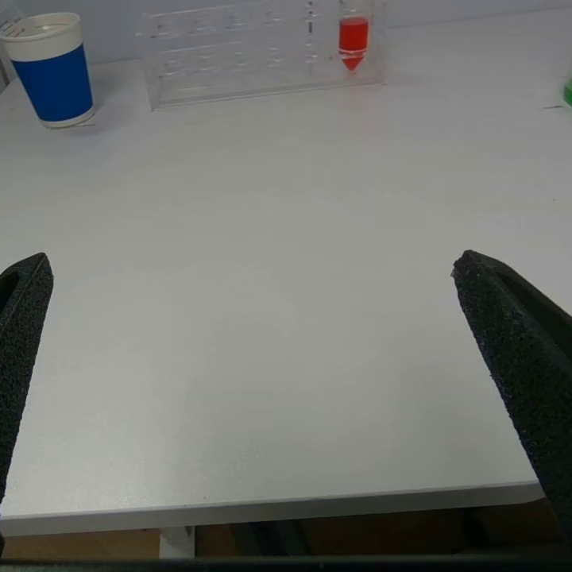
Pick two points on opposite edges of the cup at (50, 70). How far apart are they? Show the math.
True size: about 6.6 cm
Edges: (19, 76), (86, 65)
Size in pixels = sqrt((86 - 19)^2 + (76 - 65)^2) = 68 px
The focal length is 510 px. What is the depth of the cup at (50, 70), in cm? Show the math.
Depth = focal length * true size / size in pixels = 510 * 6.6 / 68 = 49.5 cm
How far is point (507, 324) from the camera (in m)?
0.100
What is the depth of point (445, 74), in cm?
51.6
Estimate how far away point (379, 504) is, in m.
0.213
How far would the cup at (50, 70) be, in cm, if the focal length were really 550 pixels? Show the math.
Depth = focal length * true size / size in pixels = 550 * 6.6 / 68 = 53.4 cm
